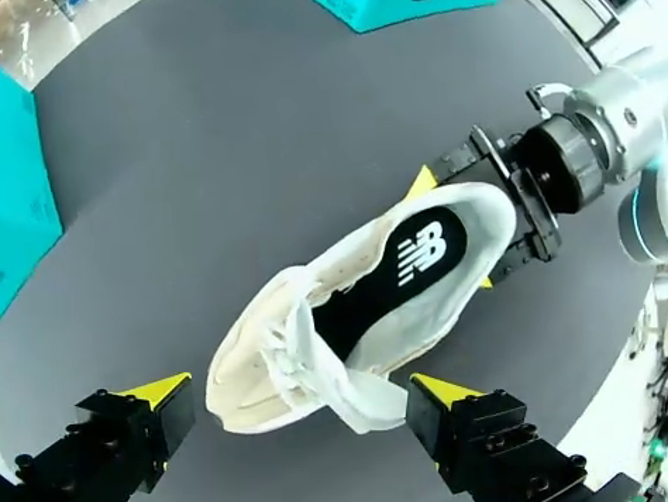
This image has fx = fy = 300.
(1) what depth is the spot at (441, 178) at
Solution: about 0.236 meters
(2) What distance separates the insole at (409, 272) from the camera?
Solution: about 0.245 meters
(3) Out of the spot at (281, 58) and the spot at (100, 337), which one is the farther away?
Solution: the spot at (281, 58)
